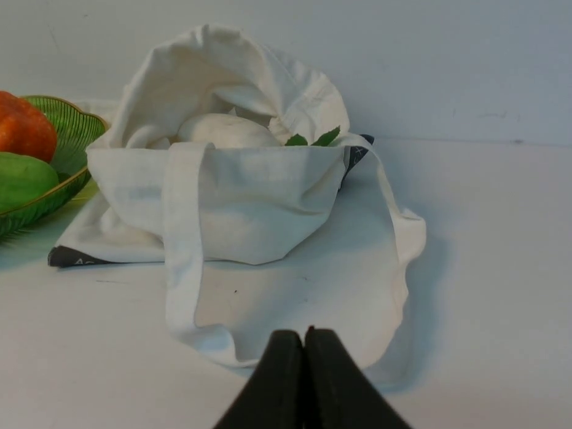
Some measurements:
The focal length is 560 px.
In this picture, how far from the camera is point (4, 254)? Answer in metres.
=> Approximately 0.396 m.
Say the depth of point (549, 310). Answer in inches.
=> Approximately 14.2 in.
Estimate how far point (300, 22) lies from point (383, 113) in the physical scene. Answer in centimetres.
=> Approximately 12.2 cm.
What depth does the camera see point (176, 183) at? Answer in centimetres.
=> Approximately 31.7 cm.
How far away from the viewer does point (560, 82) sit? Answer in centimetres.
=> Approximately 52.2 cm.
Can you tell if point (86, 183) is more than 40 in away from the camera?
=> No.
